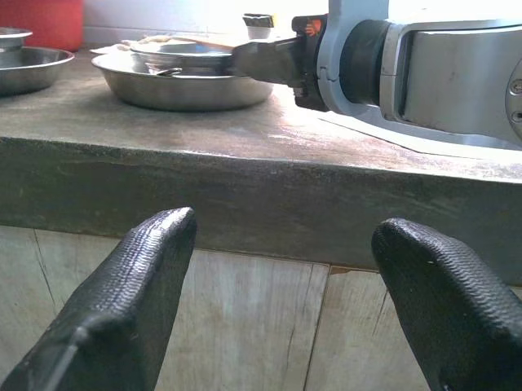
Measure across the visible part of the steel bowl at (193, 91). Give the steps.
Real span ~ 13.1 cm
Edges: (103, 72), (252, 104)
Span in the image = sqrt((252 - 103)**2 + (104 - 72)**2) = 152 px
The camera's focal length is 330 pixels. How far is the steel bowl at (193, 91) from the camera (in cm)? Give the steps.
Distance from the camera = focal length * real span / span in the image = 330 * 13.1 / 152 = 28.4 cm
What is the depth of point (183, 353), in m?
0.348
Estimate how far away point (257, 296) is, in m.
0.293
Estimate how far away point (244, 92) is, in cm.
29.4
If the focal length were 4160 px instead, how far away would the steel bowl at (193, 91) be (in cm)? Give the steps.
Distance from the camera = focal length * real span / span in the image = 4160 * 13.1 / 152 = 358.5 cm
